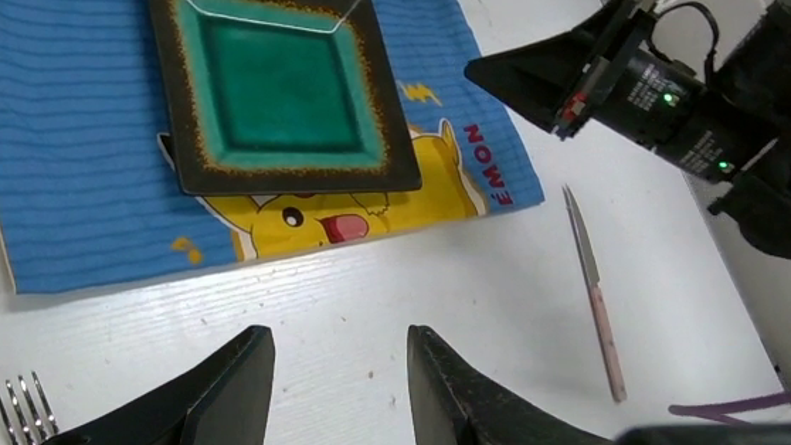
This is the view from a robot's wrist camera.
Operator: Which way should the camera pan to bring the placemat at (50, 4) to the middle of the frame: right or left?
Robot: Left
Operator: Is it true that the part of the placemat at (50, 4) is anywhere but the left half of the image?
Robot: No
